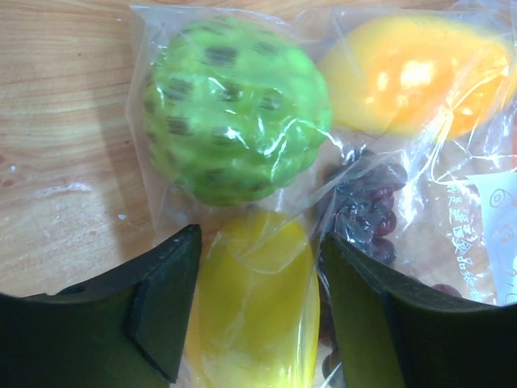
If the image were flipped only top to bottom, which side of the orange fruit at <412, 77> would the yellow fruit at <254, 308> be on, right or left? Left.
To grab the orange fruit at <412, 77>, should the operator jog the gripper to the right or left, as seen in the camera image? Right.
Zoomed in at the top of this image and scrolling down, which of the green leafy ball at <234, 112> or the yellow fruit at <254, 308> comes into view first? The green leafy ball.
